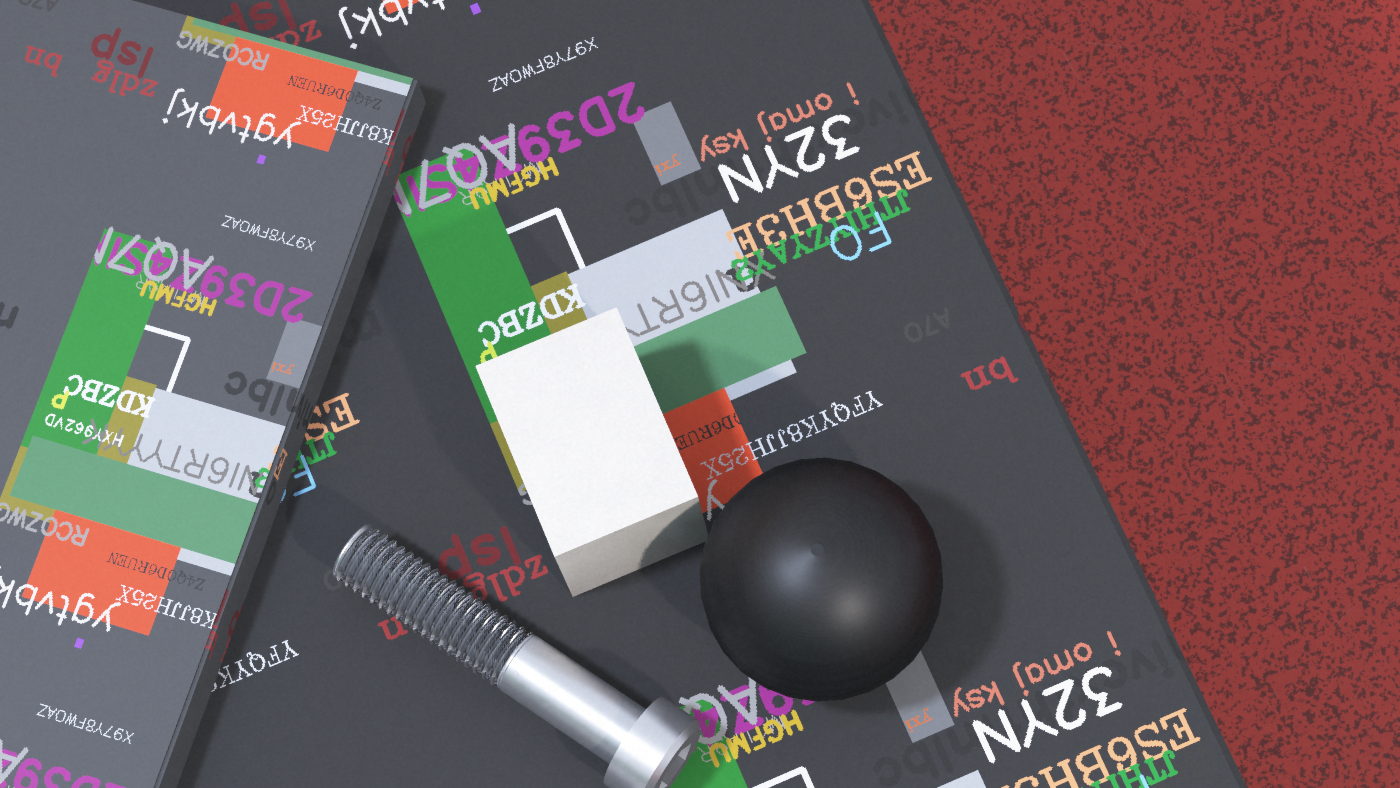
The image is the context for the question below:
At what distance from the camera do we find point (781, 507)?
751 mm

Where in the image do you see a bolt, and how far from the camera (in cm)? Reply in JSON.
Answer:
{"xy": [522, 664], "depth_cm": 77.8}

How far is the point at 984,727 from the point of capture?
30.99 inches

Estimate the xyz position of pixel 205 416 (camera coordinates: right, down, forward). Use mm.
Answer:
(-121, 5, 806)

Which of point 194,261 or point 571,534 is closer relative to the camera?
point 571,534

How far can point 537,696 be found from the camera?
778mm

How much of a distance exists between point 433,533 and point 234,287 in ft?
0.257

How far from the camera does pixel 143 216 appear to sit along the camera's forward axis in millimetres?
822

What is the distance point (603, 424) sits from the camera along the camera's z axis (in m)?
0.773

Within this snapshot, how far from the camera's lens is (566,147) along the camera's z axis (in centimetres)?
83.7

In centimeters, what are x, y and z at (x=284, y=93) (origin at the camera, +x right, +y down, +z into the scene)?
(-10.4, -7.5, 82.9)

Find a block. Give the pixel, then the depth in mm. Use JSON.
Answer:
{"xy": [594, 452], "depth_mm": 771}

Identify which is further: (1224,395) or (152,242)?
(1224,395)

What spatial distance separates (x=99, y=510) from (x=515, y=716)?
113 mm

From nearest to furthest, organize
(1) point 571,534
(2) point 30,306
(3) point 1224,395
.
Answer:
1. (1) point 571,534
2. (2) point 30,306
3. (3) point 1224,395

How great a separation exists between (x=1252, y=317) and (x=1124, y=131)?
0.110 m

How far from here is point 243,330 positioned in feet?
2.664

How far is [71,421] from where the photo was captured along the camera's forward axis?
808 millimetres

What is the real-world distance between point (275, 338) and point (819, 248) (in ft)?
0.448
